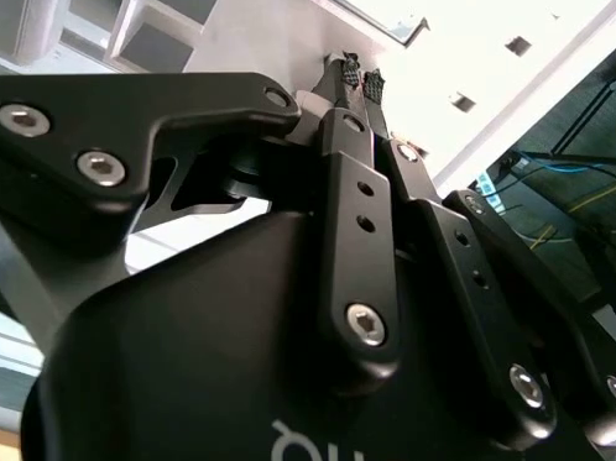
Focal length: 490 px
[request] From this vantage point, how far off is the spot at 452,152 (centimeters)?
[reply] 29.6 cm
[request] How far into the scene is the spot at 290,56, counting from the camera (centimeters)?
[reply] 25.0 cm
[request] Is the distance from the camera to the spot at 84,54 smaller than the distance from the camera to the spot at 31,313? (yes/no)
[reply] no
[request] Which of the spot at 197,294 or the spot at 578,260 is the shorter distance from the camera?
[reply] the spot at 197,294
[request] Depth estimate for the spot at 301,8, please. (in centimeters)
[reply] 23.3 cm
